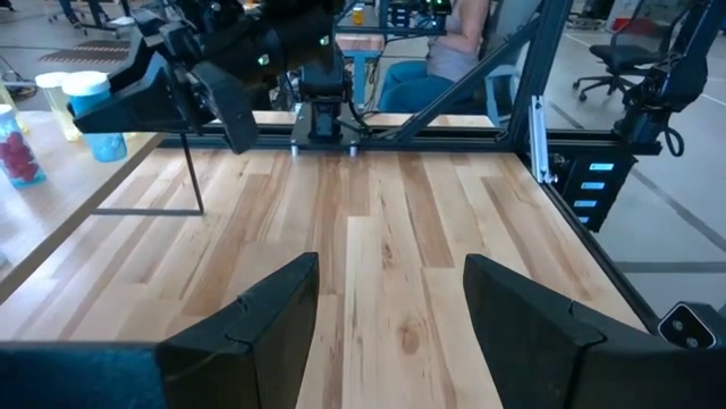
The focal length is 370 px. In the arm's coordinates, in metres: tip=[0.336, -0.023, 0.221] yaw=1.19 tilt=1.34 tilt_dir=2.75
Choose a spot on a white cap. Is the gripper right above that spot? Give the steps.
White cap: at (49, 80)
Where the gripper would land: below the image
Offset right in the image ≈ -0.306 m
Offset up in the image ≈ 0.270 m
Image right, in the arm's axes = (cos(yaw), sin(yaw)) = (cos(1.19), sin(1.19)) = (0.372, 0.928)
Image up, in the arm's axes = (-sin(yaw), cos(yaw)) = (-0.928, 0.372)
Move = offset right × image right + offset up × image up = -0.306 × (0.372, 0.928) + 0.270 × (-0.928, 0.372) = (-0.364, -0.184) m
Goal = tip + move = (0.336, -0.023) + (-0.364, -0.184) = (-0.028, -0.207) m
Distance to move = √((-0.364)² + (-0.184)²) = 0.408 m
Lined up (within 0.02 m)? 0.408 ≥ 0.02, so no
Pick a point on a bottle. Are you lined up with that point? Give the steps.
Bottle: at (18, 163)
Where the gripper would land: below the image
Offset right in the image ≈ -0.288 m
Offset up in the image ≈ 0.183 m
Image right, in the arm's axes = (cos(yaw), sin(yaw)) = (cos(1.19), sin(1.19)) = (0.372, 0.928)
Image up, in the arm's axes = (-sin(yaw), cos(yaw)) = (-0.928, 0.372)
Move = offset right × image right + offset up × image up = -0.288 × (0.372, 0.928) + 0.183 × (-0.928, 0.372) = (-0.277, -0.199) m
Goal = tip + move = (0.336, -0.023) + (-0.277, -0.199) = (0.059, -0.222) m
Distance to move = √((-0.277)² + (-0.199)²) = 0.341 m
Lined up (within 0.02 m)? 0.341 ≥ 0.02, so no
